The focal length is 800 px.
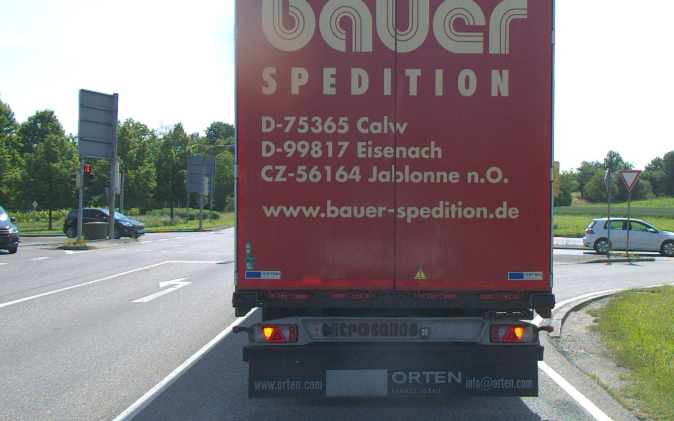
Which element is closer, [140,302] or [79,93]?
[140,302]

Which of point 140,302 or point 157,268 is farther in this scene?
point 157,268

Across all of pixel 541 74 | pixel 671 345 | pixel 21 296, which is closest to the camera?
pixel 541 74

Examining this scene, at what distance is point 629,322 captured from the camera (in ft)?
38.3

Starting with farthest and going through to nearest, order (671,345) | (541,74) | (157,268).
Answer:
(157,268)
(671,345)
(541,74)

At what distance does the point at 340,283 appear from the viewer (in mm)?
6268

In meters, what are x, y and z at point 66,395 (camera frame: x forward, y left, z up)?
(6.90, 2.28, -1.49)

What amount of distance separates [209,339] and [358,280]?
4104mm

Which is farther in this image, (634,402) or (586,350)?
(586,350)

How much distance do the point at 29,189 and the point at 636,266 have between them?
2443 inches

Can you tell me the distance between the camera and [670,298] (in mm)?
15670

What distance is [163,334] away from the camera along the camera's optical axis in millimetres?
10317

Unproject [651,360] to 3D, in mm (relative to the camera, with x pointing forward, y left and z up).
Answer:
(8401, -3409, -1555)

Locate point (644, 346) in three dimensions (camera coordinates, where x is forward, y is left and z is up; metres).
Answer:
(9.16, -3.63, -1.54)

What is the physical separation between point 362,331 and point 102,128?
1262 inches

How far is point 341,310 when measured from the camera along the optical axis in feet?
28.0

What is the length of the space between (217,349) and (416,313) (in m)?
2.31

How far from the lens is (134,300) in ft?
46.2

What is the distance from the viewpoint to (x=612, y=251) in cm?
2914

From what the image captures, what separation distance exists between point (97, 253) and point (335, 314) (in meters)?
22.5

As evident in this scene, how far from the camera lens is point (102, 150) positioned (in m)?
36.5

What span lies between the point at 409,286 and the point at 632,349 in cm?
433

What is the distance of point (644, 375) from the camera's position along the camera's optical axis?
785cm
